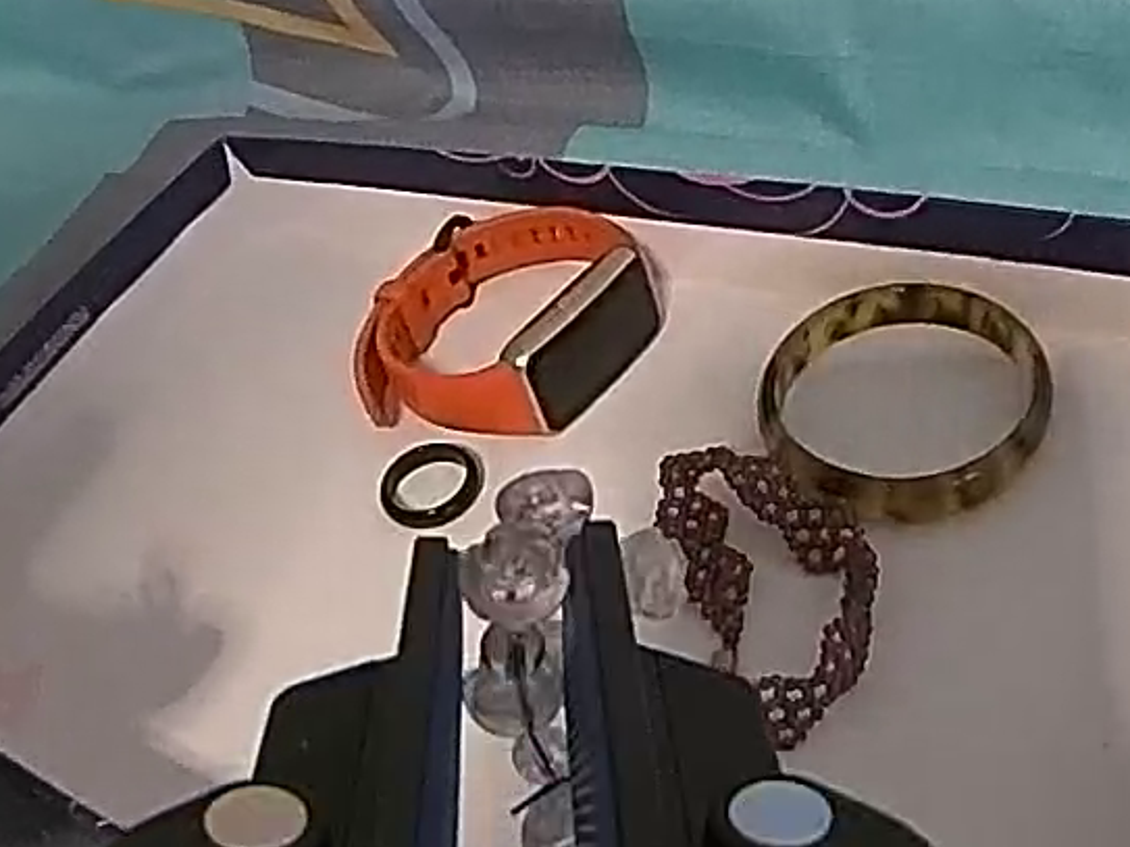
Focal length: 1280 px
The orange smartwatch — how wide is it in reality in m? Digits only. -> 0.068
